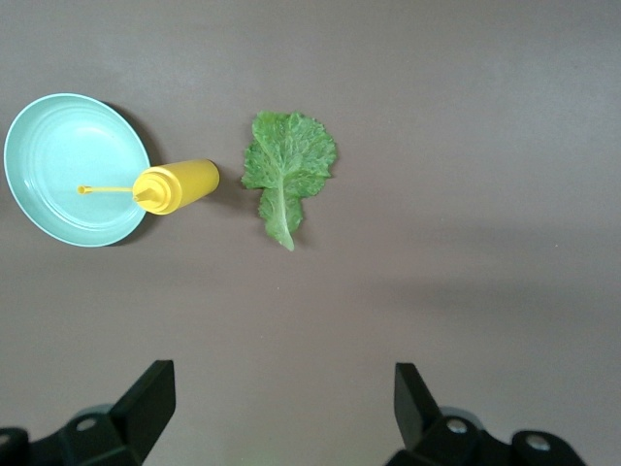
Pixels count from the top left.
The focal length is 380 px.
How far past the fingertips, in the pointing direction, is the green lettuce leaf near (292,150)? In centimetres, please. 32.7
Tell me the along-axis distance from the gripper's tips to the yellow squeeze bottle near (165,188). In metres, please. 0.206
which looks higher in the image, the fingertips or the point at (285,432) the fingertips
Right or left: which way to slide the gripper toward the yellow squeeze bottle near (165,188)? left
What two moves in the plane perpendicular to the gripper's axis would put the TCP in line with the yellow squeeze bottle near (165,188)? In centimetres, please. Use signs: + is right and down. (-12.8, -8.0)
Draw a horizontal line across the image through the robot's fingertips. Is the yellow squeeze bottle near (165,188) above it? yes
